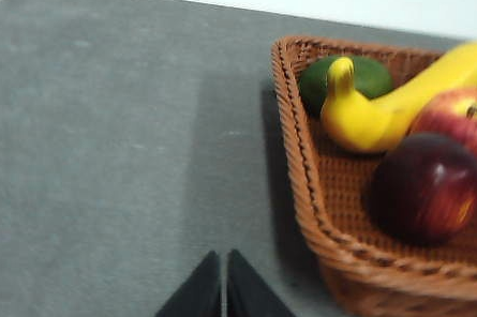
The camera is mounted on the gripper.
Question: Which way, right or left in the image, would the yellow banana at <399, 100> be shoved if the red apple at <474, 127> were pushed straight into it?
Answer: left

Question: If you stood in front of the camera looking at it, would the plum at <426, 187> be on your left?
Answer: yes

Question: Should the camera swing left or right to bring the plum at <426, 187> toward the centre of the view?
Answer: right

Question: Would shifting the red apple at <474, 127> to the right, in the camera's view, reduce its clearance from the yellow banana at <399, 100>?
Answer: no

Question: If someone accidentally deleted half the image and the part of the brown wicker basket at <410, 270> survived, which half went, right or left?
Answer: left

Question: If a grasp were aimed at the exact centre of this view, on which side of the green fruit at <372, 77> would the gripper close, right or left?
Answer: left

